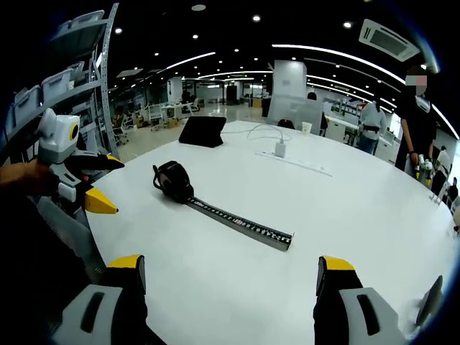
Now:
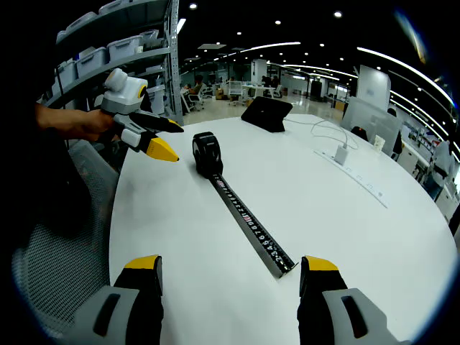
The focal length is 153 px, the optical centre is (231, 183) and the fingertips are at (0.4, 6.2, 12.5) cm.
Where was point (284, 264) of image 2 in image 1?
[284, 239]
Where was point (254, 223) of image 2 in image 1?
[245, 223]
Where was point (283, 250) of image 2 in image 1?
[278, 230]
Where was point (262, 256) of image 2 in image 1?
[266, 242]
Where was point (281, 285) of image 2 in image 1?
[289, 254]
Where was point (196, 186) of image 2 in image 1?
[175, 213]
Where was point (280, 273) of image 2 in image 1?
[286, 246]
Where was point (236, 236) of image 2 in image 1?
[235, 238]
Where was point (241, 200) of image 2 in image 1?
[224, 211]
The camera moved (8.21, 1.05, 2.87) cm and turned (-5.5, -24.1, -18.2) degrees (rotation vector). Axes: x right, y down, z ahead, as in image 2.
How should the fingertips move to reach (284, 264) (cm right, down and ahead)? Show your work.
In image 1: (284, 239)
Lens distortion: significant, but it mostly cancels in the depth
Corrected for the turn = (284, 239) rotated by (5.5, 24.1, 18.2) degrees = (343, 262)
Parallax in x = 343 - 284 = 59 px
Pixels from centre = 343 - 231 = 112 px
Depth = (focal length × move right - pixels from centre × move ahead) / parallax = (153 × 8.21 - 112 × 2.87) / 59 = (1256.13 - 321.44) / 59 = 934.69 / 59 = 15.8 cm
Right of the camera ≈ 6.4 cm
Down from the camera ≈ 9.8 cm
Offset = (right, down, depth) - fingertips = (6.4, 9.8, 15.8) - (0.4, 6.2, 12.5) = (6.0, 3.6, 3.3) cm
Between the fingers? no
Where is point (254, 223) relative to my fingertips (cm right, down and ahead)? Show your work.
In image 1: (245, 223)
Lens distortion: small
Corrected for the turn = (245, 223) rotated by (5.5, 24.1, 18.2) degrees = (301, 225)
Parallax in x = 301 - 254 = 47 px
Pixels from centre = 301 - 231 = 70 px
Depth = (focal length × move right - pixels from centre × move ahead) / parallax = (153 × 8.21 - 70 × 2.87) / 47 = (1256.13 - 200.9) / 47 = 1055.23 / 47 = 22.5 cm
Right of the camera ≈ 3.4 cm
Down from the camera ≈ 6.1 cm
Offset = (right, down, depth) - fingertips = (3.4, 6.1, 22.5) - (0.4, 6.2, 12.5) = (3.0, -0.1, 10.0) cm
Between the fingers? no
